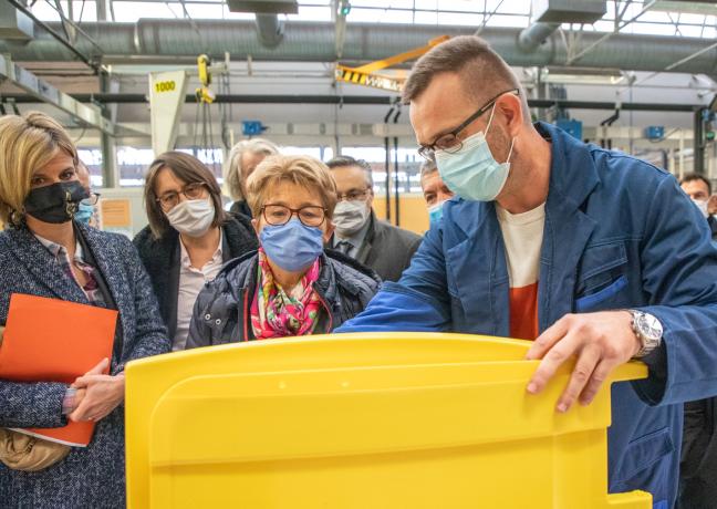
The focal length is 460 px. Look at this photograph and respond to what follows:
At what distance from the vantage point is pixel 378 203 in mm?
6074

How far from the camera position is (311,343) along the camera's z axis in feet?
1.69

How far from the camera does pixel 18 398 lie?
1059mm

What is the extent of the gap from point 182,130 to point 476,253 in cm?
640

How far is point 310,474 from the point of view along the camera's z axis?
1.58 feet

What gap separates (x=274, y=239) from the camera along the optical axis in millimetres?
1318

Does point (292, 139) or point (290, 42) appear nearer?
point (290, 42)

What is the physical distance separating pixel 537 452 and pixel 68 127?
7536 mm

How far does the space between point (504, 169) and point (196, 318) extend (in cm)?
95

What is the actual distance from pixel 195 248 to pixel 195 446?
4.48 feet

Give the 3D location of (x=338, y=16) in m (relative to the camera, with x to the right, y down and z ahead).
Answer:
(-0.20, -2.35, 4.53)

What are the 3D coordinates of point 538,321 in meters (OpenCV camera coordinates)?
(0.36, 0.13, 0.91)

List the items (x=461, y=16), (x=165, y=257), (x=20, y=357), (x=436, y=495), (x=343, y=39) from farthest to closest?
(x=461, y=16) → (x=343, y=39) → (x=165, y=257) → (x=20, y=357) → (x=436, y=495)

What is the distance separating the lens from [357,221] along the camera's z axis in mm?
2162

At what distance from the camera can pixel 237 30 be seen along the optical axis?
5074mm

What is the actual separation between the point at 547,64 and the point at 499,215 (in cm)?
539

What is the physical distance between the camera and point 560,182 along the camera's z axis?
917 millimetres

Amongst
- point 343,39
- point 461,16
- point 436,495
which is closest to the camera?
point 436,495

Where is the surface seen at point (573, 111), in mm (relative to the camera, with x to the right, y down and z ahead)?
(3496, -2328, 7453)

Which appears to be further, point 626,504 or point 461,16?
point 461,16

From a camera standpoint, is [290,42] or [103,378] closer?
[103,378]

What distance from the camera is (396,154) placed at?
694 centimetres

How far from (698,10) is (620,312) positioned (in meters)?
4.90
